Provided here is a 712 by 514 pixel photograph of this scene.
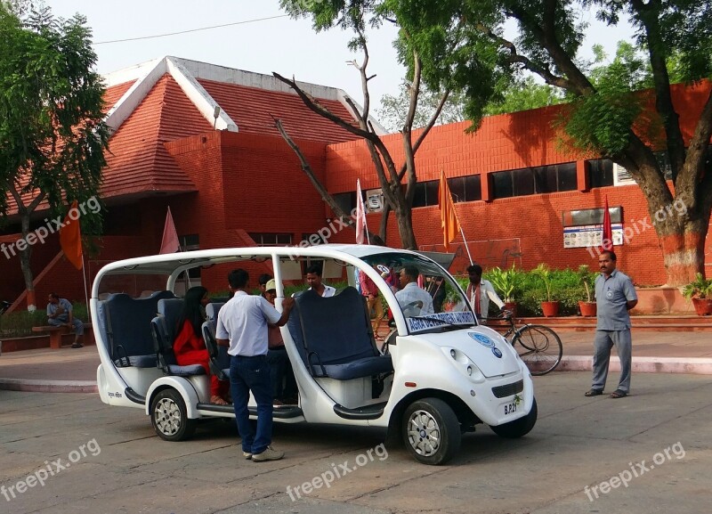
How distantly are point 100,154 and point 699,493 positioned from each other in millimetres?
23484

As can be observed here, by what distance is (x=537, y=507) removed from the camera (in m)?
5.83

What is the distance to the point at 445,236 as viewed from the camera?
23641mm

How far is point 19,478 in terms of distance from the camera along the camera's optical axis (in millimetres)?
7715

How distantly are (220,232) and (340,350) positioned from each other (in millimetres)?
20300

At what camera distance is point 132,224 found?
3172cm

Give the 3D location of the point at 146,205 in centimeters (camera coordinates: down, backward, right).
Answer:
(-187, -3080, -759)

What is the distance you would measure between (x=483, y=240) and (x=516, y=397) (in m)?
19.8

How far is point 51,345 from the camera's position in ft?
78.4

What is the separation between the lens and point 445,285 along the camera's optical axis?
28.5 ft

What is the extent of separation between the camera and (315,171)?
3155cm

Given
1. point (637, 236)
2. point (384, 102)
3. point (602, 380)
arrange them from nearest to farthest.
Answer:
point (602, 380) → point (637, 236) → point (384, 102)

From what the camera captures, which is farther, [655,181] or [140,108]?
[140,108]

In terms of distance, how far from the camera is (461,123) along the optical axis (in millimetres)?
27750

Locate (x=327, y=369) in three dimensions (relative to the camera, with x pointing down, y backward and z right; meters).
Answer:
(1.06, -8.08, -0.27)

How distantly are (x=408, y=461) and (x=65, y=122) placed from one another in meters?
20.4

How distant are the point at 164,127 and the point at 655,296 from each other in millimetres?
18505

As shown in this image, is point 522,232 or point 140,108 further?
point 140,108

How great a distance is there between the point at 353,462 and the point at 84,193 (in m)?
20.6

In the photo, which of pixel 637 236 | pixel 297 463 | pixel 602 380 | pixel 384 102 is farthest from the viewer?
pixel 384 102

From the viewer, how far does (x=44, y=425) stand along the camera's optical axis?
1092cm

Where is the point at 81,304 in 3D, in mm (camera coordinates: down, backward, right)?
(1461, -26344, -8502)

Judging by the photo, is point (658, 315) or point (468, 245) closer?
point (658, 315)
